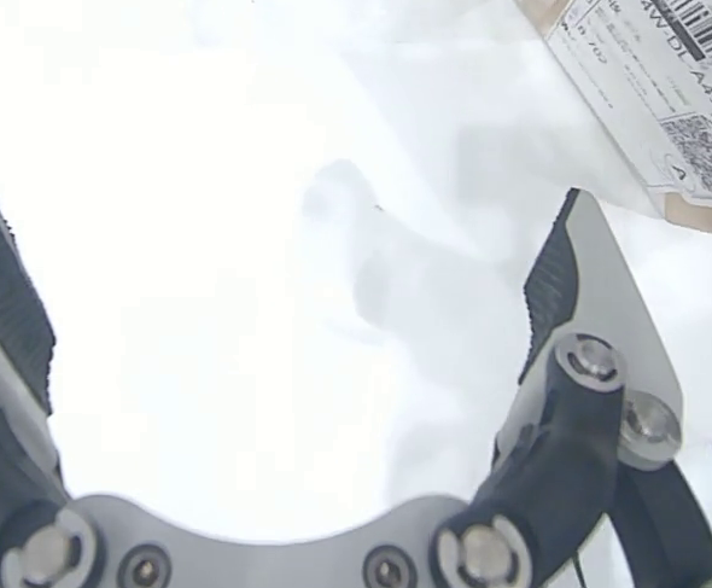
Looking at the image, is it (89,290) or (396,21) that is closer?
(396,21)

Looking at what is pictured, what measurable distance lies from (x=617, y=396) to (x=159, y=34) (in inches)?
10.09

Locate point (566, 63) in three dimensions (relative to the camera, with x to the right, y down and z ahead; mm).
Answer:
(85, -91, 229)

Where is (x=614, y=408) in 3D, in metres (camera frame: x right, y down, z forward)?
(0.035, 0.015, 0.088)

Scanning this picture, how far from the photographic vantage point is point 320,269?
0.277 metres

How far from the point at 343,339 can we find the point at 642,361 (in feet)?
0.633

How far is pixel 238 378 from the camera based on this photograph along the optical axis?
293mm

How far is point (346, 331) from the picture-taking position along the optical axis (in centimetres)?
28.3

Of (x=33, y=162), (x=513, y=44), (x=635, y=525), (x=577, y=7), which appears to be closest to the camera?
(x=635, y=525)

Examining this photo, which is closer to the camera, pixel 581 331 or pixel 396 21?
pixel 581 331

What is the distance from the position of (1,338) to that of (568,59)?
219 millimetres

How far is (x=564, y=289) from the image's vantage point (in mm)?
110

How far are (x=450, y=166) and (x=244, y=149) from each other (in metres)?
0.096

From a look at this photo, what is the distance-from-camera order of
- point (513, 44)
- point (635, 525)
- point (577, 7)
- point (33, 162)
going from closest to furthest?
point (635, 525) < point (577, 7) < point (513, 44) < point (33, 162)

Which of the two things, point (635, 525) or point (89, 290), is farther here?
point (89, 290)

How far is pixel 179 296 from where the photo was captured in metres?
0.287

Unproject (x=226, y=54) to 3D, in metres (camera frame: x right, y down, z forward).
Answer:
(-0.061, -0.113, 0.258)

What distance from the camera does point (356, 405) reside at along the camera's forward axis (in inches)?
11.42

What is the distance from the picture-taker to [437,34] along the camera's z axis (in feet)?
0.812

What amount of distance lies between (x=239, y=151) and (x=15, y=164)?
5.03 inches

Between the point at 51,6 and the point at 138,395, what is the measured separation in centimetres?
20.9

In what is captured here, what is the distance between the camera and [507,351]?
27.7 centimetres

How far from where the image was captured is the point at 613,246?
113 mm
